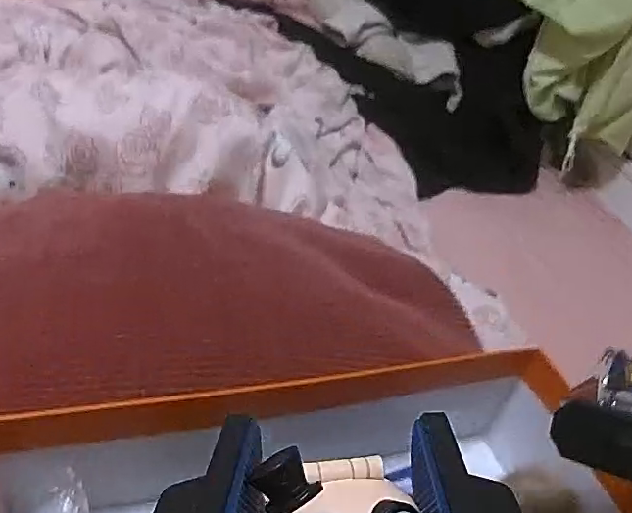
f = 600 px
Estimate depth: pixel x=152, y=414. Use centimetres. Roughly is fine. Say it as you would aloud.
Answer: nineteen centimetres
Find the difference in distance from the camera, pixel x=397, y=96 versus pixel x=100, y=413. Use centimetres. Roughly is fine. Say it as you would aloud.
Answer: eighty-eight centimetres
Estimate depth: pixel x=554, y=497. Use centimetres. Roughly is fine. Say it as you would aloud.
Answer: twenty-three centimetres
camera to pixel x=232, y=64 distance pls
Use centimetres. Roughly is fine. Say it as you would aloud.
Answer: ninety centimetres
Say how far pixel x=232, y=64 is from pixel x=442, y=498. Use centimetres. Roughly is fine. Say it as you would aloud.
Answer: eighty-nine centimetres
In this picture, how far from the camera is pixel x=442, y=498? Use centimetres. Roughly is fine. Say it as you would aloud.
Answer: nine centimetres
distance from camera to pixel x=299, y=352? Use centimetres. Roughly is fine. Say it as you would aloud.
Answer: twenty-six centimetres
